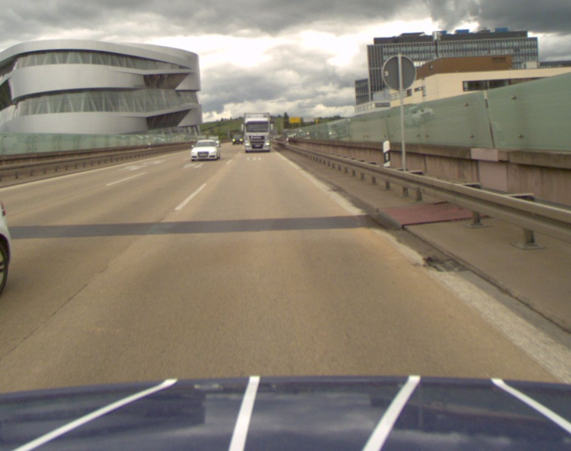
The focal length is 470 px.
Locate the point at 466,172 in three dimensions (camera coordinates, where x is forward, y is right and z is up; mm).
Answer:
(9390, 3473, 1063)

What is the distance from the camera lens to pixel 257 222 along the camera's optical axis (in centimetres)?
935

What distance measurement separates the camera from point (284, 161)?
1050 inches

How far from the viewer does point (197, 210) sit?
35.6 feet

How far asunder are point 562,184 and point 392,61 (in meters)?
4.40

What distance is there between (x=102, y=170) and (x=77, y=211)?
14.9 meters

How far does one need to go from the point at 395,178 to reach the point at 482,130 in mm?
1816

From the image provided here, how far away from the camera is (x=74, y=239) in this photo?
810 cm

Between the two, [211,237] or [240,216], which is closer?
[211,237]

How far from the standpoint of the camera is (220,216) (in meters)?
10.0

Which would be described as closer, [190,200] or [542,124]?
[542,124]

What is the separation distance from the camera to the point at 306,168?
21.2m

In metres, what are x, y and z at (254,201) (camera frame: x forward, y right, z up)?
(11.48, -0.80, 0.60)

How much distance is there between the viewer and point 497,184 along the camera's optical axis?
326 inches

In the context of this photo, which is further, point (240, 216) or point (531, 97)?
point (240, 216)

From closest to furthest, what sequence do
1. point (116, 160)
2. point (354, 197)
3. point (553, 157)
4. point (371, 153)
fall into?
point (553, 157)
point (354, 197)
point (371, 153)
point (116, 160)

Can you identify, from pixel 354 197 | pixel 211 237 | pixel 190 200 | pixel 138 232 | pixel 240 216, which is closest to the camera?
pixel 211 237

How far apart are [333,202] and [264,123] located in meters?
36.4

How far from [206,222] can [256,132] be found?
3550 cm

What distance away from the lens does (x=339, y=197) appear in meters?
11.9

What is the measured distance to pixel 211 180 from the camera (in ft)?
58.6

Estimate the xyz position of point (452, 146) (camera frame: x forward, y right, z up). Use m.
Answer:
(9.86, 3.41, 1.65)

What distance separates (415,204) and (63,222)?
722 cm
